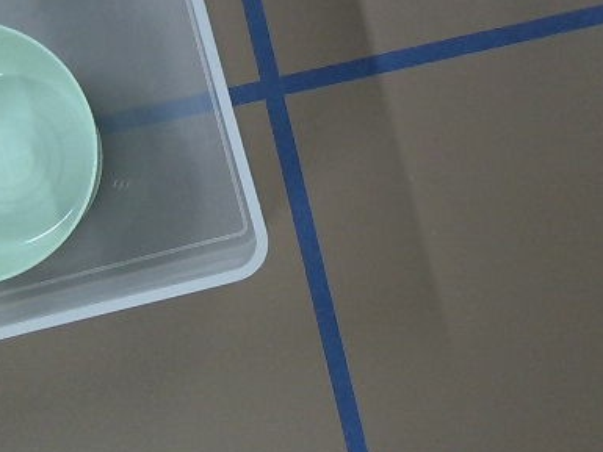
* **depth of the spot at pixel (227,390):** 0.380 meters
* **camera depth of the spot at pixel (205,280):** 0.276 meters
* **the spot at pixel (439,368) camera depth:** 0.377 meters
